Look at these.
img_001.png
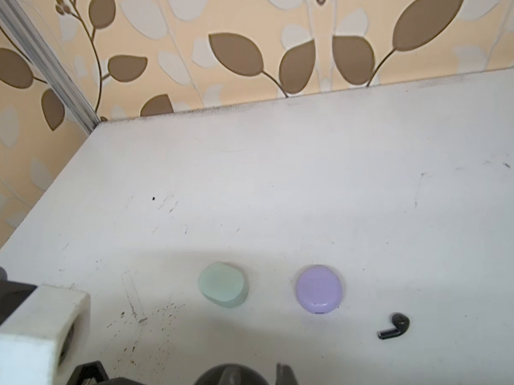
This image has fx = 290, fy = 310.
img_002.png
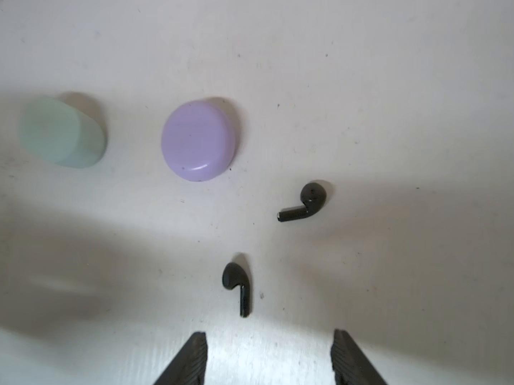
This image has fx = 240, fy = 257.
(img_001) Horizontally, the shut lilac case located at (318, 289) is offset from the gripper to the right.
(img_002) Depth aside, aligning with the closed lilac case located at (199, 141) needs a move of 4.1 cm left and 5.5 cm up.
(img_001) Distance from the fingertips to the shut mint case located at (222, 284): 23.5 cm.
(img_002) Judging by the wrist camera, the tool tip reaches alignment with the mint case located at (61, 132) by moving up.
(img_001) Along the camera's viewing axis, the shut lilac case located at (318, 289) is 30.2 cm out.
